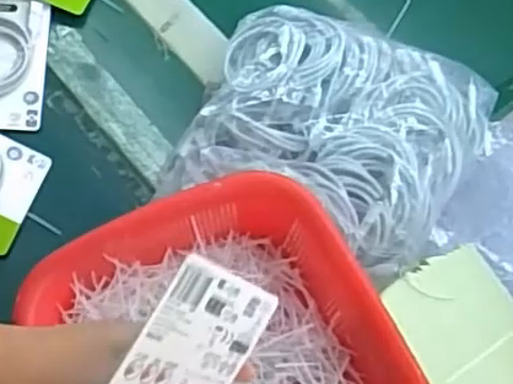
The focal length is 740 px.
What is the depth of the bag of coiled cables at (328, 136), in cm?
63.2
